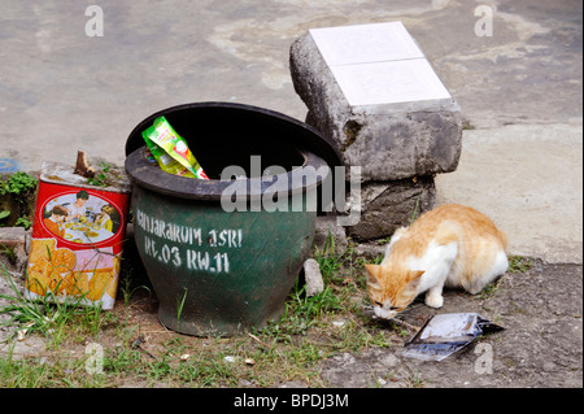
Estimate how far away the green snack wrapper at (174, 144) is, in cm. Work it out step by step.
Edge pixels: (159, 116), (199, 179)
Real size ≈ 35.1 cm
Apparent size = √((199 - 159)² + (179 - 116)²) = 75 px
Focal length ≈ 750 px
Distance from the camera = focal length · real size / apparent size = 750 · 35.1 / 75 = 351.0 cm
